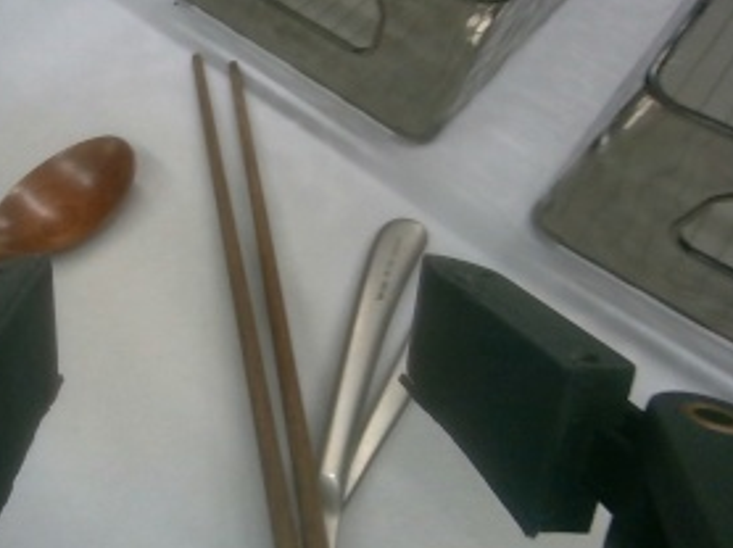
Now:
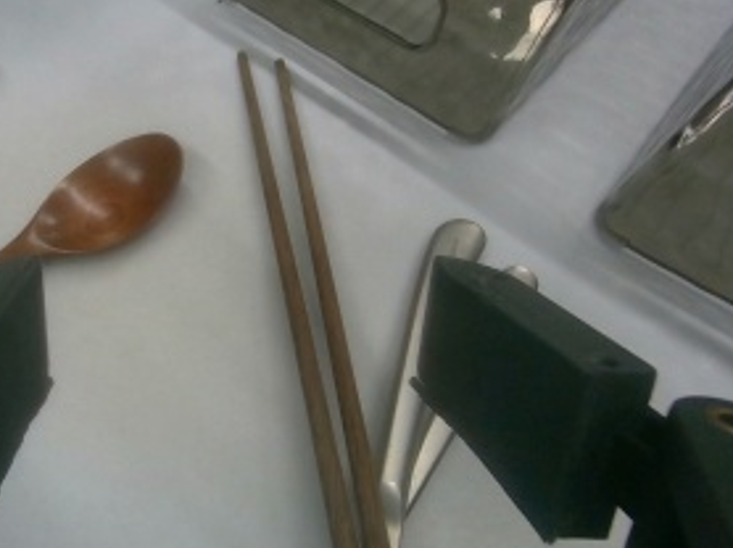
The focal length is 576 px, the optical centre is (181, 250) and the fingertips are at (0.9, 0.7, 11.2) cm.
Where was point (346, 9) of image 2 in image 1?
[296, 14]
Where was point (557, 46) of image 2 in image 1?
[494, 50]
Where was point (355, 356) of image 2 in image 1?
[299, 352]
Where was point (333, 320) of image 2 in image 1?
[278, 318]
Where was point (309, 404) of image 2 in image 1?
[253, 399]
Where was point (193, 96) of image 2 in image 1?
[148, 98]
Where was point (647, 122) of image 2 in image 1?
[582, 123]
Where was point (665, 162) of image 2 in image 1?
[591, 164]
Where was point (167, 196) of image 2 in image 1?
[120, 197]
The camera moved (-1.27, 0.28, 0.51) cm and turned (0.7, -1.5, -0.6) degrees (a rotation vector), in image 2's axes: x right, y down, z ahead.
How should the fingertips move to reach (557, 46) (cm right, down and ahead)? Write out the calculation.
In image 1: (494, 50)
Lens distortion: small
With the camera's turn undone = (494, 50) rotated by (-0.7, 1.5, 0.6) degrees = (515, 58)
Parallax in x = 515 − 557 = -42 px
Pixels from centre = 515 − 181 = 334 px
Depth = (focal length × move right − pixels from centre × move ahead) ÷ parallax = (576 × (-1.27) − 334 × 0.51) ÷ (-42) = (-731.52 − 170.34) ÷ (-42) = -901.86 ÷ (-42) = 21.5 cm
Right of the camera ≈ 14.2 cm
Down from the camera ≈ -7.7 cm
Offset = (right, down, depth) − fingertips = (14.2, -7.7, 21.5) − (0.9, 0.7, 11.2) = (13.3, -8.4, 10.3) cm
Would the fingertips close on that exact spot? no
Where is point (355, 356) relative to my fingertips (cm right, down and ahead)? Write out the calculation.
In image 1: (299, 352)
Lens distortion: small
With the camera's turn undone = (299, 352) rotated by (-0.7, 1.5, 0.6) degrees = (314, 361)
Parallax in x = 314 − 355 = -41 px
Pixels from centre = 314 − 181 = 133 px
Depth = (focal length × move right − pixels from centre × move ahead) ÷ parallax = (576 × (-1.27) − 133 × 0.51) ÷ (-41) = (-731.52 − 67.83) ÷ (-41) = -799.35 ÷ (-41) = 19.5 cm
Right of the camera = (x − centre x) × depth ÷ focal length = (355 − 181) × 19.5 ÷ 576 = 5.9 cm
Down from the camera = (y − centre y) × depth ÷ focal length = (356 − 250) × 19.5 ÷ 576 = 3.6 cm
Offset = (right, down, depth) − fingertips = (5.9, 3.6, 19.5) − (0.9, 0.7, 11.2) = (5.0, 2.9, 8.3) cm
Would the fingertips close on that exact spot? no
